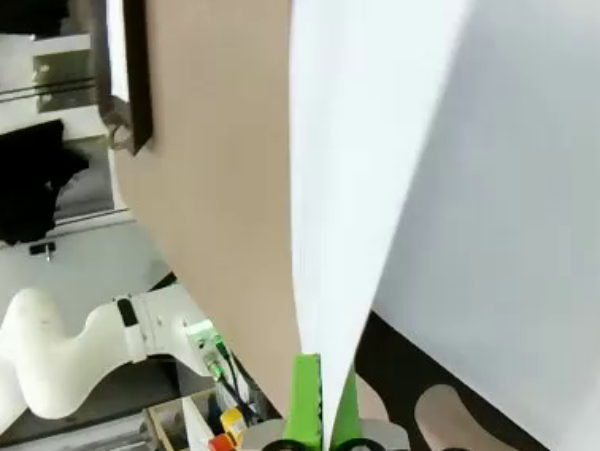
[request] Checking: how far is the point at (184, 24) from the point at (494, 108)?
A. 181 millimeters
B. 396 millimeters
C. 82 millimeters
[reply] B
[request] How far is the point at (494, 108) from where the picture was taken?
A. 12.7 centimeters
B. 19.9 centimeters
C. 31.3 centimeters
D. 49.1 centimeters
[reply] B
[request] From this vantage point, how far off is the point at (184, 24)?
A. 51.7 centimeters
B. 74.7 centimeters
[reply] A
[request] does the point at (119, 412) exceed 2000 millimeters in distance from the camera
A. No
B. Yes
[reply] B
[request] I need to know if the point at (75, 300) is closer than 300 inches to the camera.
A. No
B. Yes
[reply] B
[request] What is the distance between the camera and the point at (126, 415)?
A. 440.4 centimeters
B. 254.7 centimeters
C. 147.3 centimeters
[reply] A
